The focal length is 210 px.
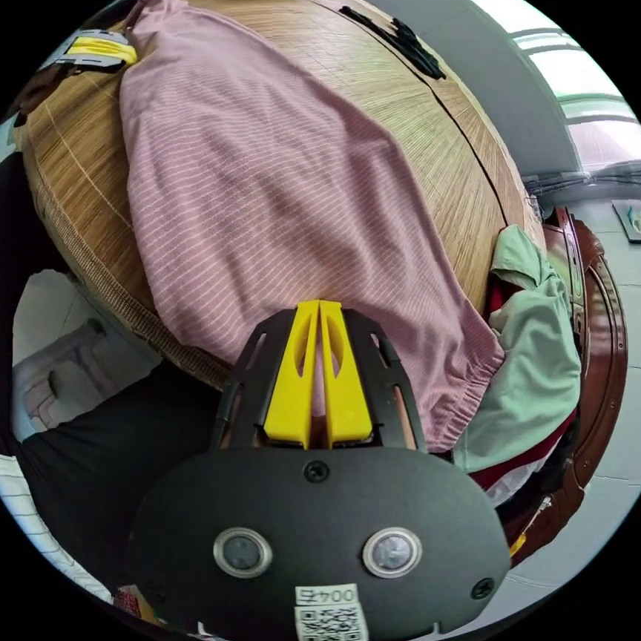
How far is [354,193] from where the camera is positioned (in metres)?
0.164

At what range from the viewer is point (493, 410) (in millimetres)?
230

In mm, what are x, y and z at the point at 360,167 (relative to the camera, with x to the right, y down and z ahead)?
(38, -143, 161)

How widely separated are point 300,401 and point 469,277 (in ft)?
1.261

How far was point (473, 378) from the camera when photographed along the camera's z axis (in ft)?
0.793

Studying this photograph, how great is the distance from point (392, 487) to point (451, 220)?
37.8 centimetres

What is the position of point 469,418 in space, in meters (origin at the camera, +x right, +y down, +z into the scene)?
(0.201, 0.135, 0.221)

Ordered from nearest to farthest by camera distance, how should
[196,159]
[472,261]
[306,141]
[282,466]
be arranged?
[282,466]
[196,159]
[306,141]
[472,261]

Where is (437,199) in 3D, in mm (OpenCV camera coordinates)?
(185, -187, 261)

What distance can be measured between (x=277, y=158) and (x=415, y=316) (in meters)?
0.183

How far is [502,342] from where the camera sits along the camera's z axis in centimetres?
24.4

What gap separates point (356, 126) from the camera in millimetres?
151

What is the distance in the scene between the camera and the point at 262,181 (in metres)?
0.117

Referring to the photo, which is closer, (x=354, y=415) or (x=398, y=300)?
(x=354, y=415)

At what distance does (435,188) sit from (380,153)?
6.46 inches

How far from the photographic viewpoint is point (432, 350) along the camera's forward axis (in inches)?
8.37

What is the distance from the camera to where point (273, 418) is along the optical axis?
6.4 centimetres

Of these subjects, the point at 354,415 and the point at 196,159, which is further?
the point at 196,159

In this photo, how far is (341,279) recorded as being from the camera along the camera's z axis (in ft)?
0.518

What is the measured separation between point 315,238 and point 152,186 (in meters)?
0.115

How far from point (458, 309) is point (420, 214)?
0.444 ft

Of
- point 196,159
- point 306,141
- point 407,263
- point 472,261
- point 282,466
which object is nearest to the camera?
point 282,466

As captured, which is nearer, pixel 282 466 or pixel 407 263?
pixel 282 466
